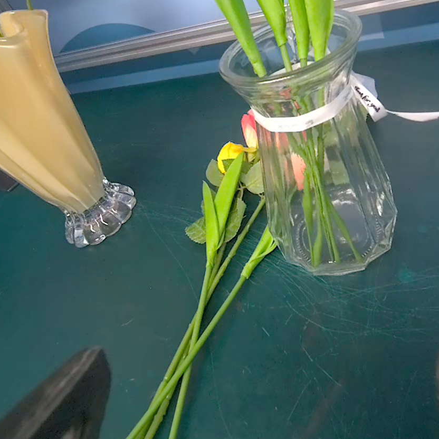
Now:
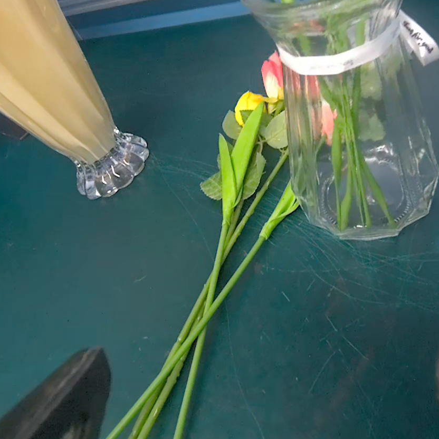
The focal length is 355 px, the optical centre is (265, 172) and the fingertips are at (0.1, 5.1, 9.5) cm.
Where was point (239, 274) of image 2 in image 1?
[222, 312]
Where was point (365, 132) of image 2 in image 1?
[330, 179]
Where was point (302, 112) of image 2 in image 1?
[274, 162]
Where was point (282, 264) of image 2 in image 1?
[261, 301]
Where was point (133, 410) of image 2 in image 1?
out of view
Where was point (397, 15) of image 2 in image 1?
[348, 82]
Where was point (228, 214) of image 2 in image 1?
[211, 256]
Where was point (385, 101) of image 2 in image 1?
[344, 152]
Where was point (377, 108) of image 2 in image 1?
[341, 156]
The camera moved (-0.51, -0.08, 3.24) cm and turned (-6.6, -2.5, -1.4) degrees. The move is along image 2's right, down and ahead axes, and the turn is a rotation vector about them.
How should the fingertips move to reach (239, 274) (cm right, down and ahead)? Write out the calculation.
Same point in image 1: (222, 312)
Lens distortion: small
Without the rotation = (222, 312) rotated by (6.6, 2.5, 1.4) degrees = (236, 265)
Shift in y = 265 - 274 = -9 px, too small to triangulate
Depth by eye: about 29.0 cm
Right of the camera: about -2.1 cm
Down from the camera: about 7.7 cm
From the fingertips = (right, down, depth) - fingertips = (-2.1, 7.7, 29.0) - (0.1, 5.1, 9.5) = (-2.2, 2.6, 19.5) cm
If I closed now, would that point be between the fingertips? no
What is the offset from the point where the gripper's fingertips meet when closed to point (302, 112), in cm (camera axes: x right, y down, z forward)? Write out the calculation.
Same point in image 1: (274, 162)
Lens distortion: small
Without the rotation = (274, 162) rotated by (6.6, 2.5, 1.4) degrees = (290, 121)
Shift in x = 290 - 302 = -12 px
Pixels from centre = 290 - 265 = 25 px
Depth = (focal length * move right - pixels from centre * move ahead) / shift = (355 * (-0.51) - 25 * 3.24) / (-12) = (-181.05 - 81) / (-12) = -262.05 / (-12) = 21.8 cm
Right of the camera: about 2.3 cm
Down from the camera: about -3.4 cm
From the fingertips = (right, down, depth) - fingertips = (2.3, -3.4, 21.8) - (0.1, 5.1, 9.5) = (2.2, -8.5, 12.3) cm
If I closed now, would that point be between the fingertips? no
